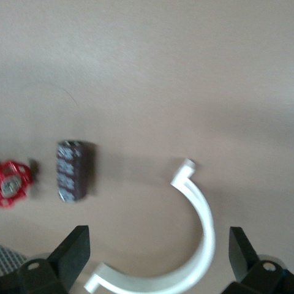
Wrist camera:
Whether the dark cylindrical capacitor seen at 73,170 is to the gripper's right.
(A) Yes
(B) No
(B)
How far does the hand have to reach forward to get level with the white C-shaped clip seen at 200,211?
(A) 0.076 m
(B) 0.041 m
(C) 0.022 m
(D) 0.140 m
(A)
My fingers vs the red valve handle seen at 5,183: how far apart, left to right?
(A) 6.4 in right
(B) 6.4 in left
(B)
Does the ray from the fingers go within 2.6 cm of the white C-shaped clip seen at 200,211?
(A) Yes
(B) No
(B)
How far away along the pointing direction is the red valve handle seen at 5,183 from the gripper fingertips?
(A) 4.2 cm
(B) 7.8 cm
(B)
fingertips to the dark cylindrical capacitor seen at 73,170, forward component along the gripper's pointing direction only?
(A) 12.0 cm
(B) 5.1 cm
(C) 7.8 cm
(C)
